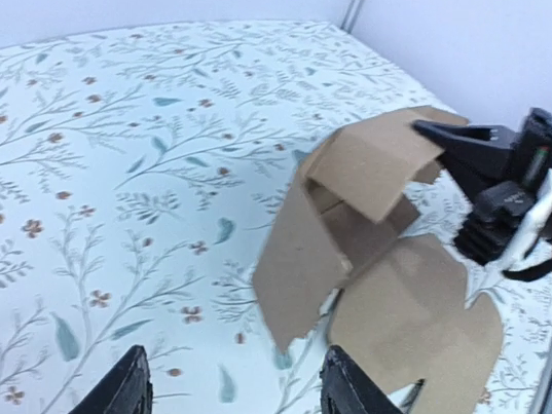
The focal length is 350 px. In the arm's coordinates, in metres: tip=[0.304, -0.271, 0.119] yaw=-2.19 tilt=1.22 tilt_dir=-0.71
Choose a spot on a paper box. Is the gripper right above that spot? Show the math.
Paper box: at (367, 257)
Where the gripper would land: (188, 411)
Gap right in the picture: about 0.147 m
Gap up in the picture: about 0.129 m
Picture right, in the arm's axes = (cos(yaw), sin(yaw)) = (cos(-2.19), sin(-2.19)) = (-0.580, -0.814)
Picture up, in the arm's axes = (-sin(yaw), cos(yaw)) = (0.814, -0.580)
Move = gap right * picture right + gap up * picture up = 0.147 * (-0.580, -0.814) + 0.129 * (0.814, -0.580) = (0.020, -0.194) m
Target = tip + move = (0.304, -0.271) + (0.020, -0.194) = (0.324, -0.465) m
Distance to move = sqrt(0.020^2 + (-0.194)^2) = 0.195 m
Lined up (within 0.02 m)? 0.195 >= 0.02, so no
